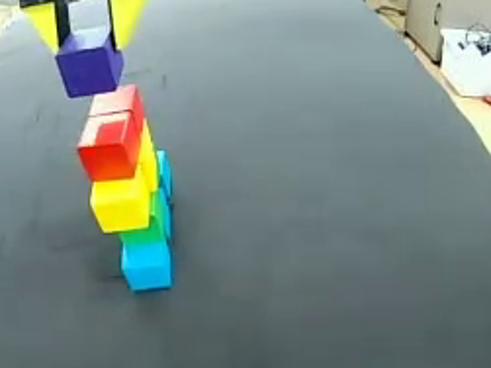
Which would the camera see as farther away: the yellow cube seen at (120, 202) or the purple cube seen at (89, 61)? -> The yellow cube.
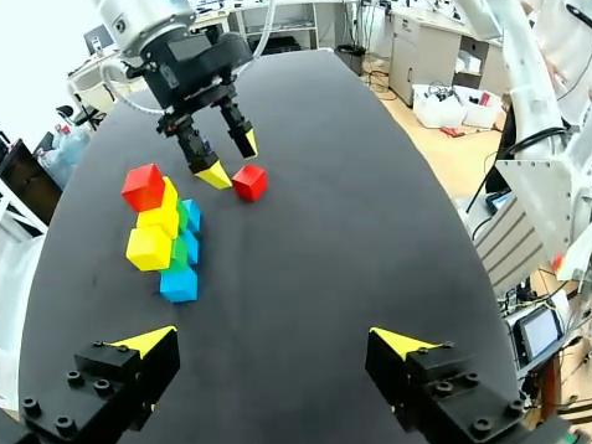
Which would the camera see as farther away: the red cube seen at (250, 181) or the blue cube seen at (178, 283)? -> The red cube.
